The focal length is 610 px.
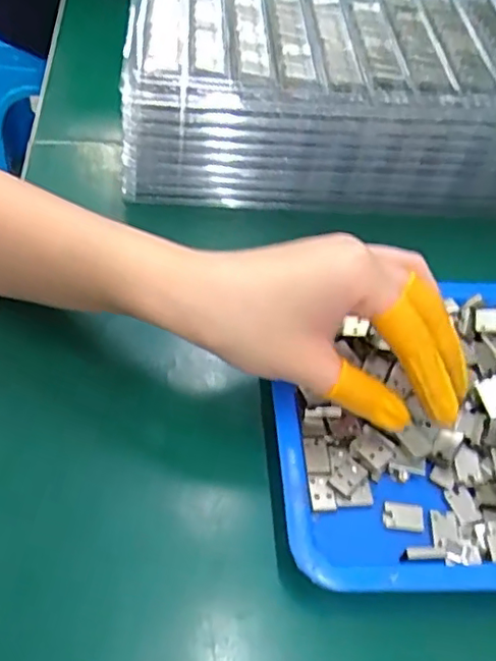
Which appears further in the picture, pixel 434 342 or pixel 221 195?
pixel 221 195

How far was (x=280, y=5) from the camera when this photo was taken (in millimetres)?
459

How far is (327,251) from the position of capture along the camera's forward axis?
26.5 cm

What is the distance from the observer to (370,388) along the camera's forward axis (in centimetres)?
27.6

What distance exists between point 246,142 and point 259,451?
0.202 m

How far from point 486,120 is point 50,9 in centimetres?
91.4

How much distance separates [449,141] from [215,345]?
236 mm

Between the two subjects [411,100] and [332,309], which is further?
[411,100]

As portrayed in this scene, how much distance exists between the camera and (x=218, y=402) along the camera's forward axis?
1.115ft

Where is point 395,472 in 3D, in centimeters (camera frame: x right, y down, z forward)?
(7.2, 7.0, 30.1)

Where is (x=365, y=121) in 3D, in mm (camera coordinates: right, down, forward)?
(71, -127, 399)

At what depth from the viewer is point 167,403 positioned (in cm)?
34.0

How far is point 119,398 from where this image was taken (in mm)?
337

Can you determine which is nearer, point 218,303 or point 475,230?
point 218,303

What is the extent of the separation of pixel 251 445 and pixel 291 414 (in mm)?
33

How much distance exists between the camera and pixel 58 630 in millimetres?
241

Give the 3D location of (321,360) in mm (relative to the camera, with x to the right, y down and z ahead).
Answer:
(31, 14, 265)

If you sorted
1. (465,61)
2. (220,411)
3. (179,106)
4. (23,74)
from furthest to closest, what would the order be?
(23,74)
(465,61)
(179,106)
(220,411)

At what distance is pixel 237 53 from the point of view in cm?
41.0

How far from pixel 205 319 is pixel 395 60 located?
0.248 metres

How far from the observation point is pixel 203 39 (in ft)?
1.358

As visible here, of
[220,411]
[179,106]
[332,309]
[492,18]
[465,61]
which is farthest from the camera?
[492,18]

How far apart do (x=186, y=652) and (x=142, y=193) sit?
0.294m
